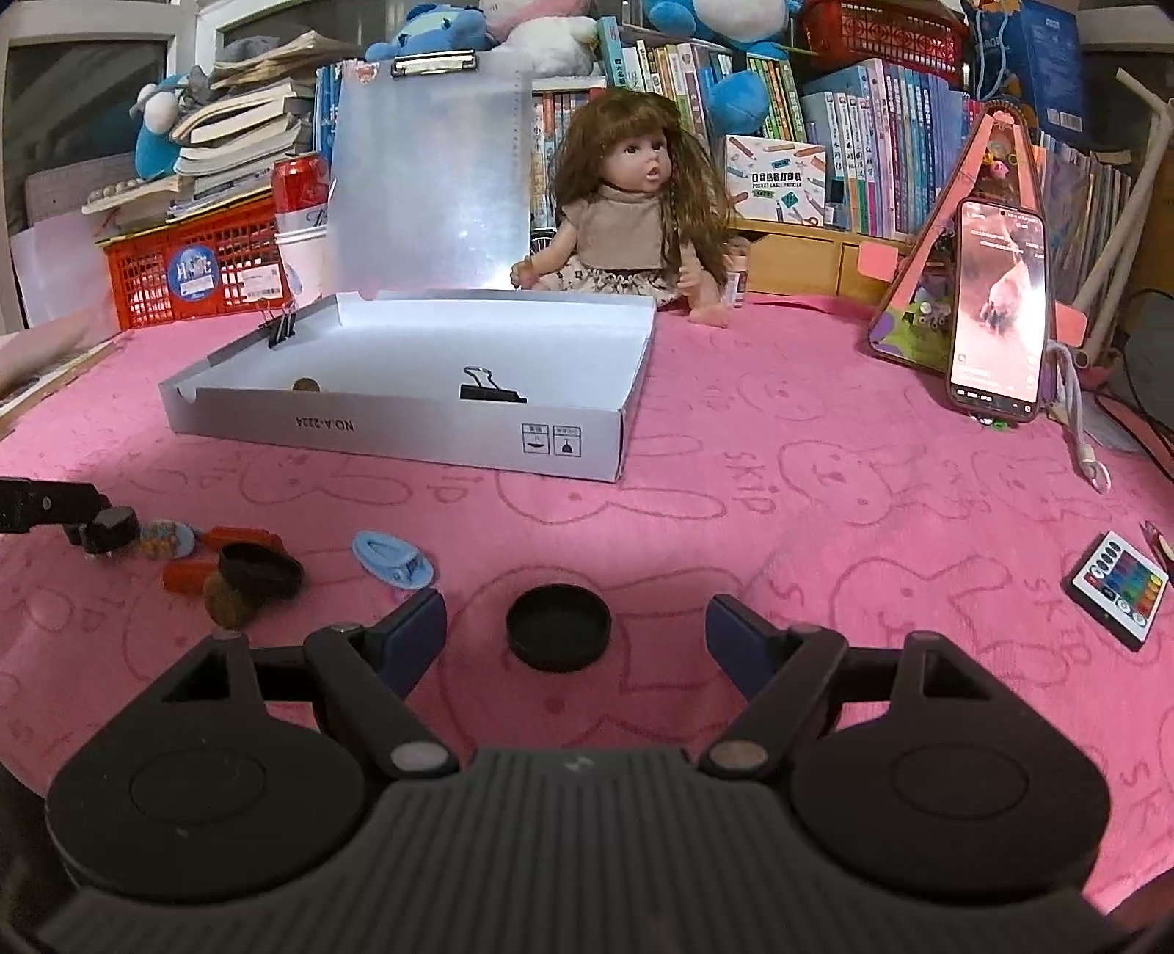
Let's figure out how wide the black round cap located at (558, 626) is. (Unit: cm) 3.4 cm, roughly.
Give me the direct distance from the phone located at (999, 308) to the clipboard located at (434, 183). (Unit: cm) I'd say 54.7 cm.
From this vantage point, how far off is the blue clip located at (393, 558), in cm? That's 19.0 cm.
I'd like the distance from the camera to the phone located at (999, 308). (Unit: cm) The camera is 30.6 cm from the phone located at (999, 308).
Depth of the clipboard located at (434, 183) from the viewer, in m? The camera is 0.519 m from the clipboard located at (434, 183).
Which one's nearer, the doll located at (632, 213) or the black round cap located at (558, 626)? That would be the black round cap.
